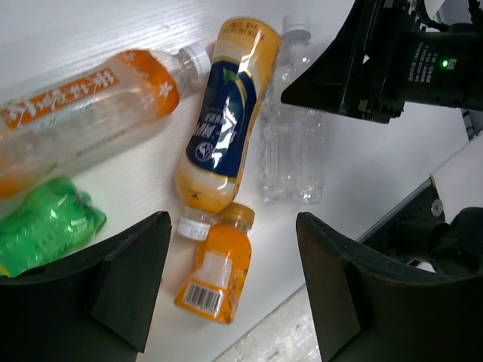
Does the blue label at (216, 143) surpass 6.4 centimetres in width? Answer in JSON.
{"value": false}
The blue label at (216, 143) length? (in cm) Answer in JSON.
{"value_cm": 9.5}
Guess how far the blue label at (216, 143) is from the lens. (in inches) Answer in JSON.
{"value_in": 10.5}
